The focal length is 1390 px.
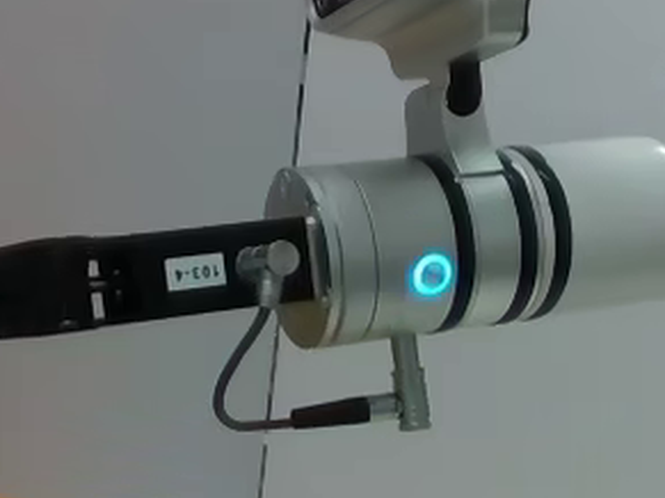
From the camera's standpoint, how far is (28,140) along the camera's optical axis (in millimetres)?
707

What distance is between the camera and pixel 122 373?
79.5 cm

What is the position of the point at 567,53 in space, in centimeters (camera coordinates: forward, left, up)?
(90.7, -15.1, 12.4)

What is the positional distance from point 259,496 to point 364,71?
0.993ft

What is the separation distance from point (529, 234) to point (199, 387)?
0.427 meters

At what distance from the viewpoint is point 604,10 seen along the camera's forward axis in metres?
0.901

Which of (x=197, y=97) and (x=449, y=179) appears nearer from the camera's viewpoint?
(x=449, y=179)

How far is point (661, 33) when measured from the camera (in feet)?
2.906

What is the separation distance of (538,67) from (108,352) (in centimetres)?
33.9

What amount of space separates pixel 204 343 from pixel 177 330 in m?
0.035

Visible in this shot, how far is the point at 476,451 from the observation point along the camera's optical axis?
0.904 metres

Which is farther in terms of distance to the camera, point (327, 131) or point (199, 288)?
point (327, 131)

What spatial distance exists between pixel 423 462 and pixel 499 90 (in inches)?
9.85

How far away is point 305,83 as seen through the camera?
0.977 meters

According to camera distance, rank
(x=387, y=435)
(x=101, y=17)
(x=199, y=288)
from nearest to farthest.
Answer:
1. (x=199, y=288)
2. (x=101, y=17)
3. (x=387, y=435)

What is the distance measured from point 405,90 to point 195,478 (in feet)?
0.970

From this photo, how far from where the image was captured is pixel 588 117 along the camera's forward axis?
897 mm

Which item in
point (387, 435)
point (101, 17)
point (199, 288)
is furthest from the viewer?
point (387, 435)

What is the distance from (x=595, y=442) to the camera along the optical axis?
87.4 cm

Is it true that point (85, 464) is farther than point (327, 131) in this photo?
No

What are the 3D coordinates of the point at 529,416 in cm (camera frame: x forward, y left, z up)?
(89.3, -12.7, -10.8)

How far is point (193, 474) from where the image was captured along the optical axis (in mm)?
878

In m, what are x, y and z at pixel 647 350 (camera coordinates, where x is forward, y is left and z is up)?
(0.869, -0.197, -0.064)
